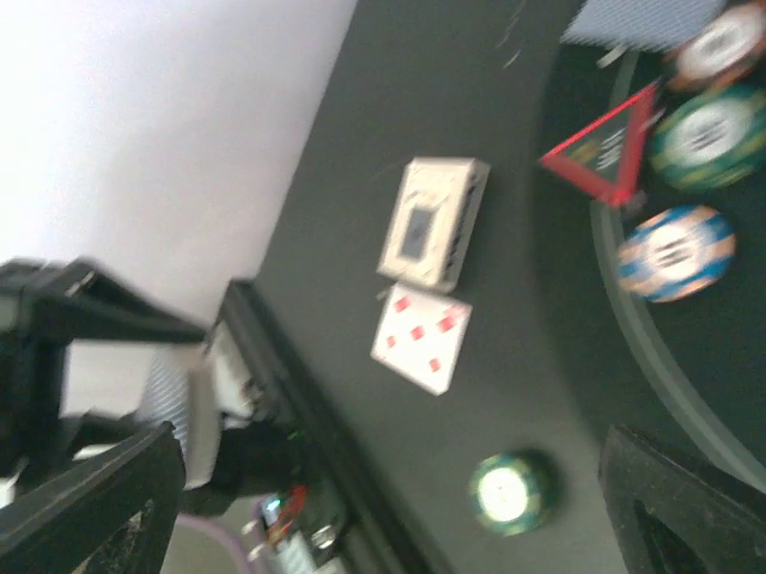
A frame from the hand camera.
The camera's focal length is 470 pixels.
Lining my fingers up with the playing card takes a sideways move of 1 inch right.
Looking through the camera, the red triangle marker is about 10 inches away.
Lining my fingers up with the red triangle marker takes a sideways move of 4 inches right.
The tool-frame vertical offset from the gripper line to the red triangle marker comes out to 1 inch up.
